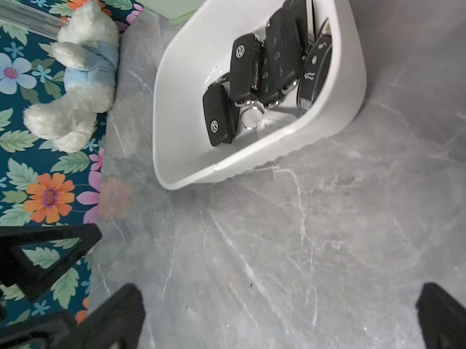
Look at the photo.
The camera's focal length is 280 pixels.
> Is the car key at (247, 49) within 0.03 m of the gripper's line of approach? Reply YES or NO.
NO.
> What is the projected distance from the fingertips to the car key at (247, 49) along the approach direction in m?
Around 0.227 m.
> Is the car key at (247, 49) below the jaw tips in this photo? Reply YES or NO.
NO.
